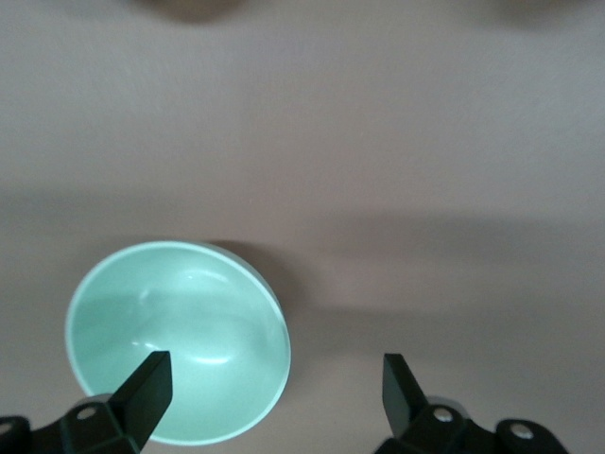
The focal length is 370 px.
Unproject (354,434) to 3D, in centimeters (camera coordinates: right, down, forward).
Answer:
(4.0, 16.5, 29.1)

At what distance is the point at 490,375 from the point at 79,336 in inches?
11.34

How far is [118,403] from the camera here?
0.11 meters

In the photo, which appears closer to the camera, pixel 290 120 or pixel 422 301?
pixel 290 120

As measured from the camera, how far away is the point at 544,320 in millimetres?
263

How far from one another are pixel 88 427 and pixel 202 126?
0.19 m

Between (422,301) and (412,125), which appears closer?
(412,125)

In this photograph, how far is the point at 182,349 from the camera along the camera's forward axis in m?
0.27

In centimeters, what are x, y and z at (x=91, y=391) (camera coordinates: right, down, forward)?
(-13.6, 10.3, 23.0)

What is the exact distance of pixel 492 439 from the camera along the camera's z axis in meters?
0.10

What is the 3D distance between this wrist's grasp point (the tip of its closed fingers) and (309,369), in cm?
12.5

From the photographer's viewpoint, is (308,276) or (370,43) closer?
(370,43)

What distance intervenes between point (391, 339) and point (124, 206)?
0.21m

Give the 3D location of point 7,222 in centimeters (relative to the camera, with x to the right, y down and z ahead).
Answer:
(-21.3, -0.4, 25.9)

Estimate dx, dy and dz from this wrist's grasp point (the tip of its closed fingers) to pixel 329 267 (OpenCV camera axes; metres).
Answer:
(0.028, -0.032, 0.095)

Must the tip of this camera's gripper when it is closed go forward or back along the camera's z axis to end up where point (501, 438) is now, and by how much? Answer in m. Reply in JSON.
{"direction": "back", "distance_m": 0.069}

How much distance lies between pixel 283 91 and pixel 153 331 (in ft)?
0.63

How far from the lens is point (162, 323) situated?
26.6 centimetres

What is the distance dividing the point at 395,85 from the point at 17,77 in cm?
24.4

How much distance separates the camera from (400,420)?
12.1cm

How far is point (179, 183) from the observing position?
24.8 centimetres

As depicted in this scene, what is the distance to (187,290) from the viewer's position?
261 mm

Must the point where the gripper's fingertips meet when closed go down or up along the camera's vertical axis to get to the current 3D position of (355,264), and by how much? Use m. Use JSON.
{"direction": "up", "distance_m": 0.035}

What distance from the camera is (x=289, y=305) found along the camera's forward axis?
26.7cm

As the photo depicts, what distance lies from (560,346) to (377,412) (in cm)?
14.5
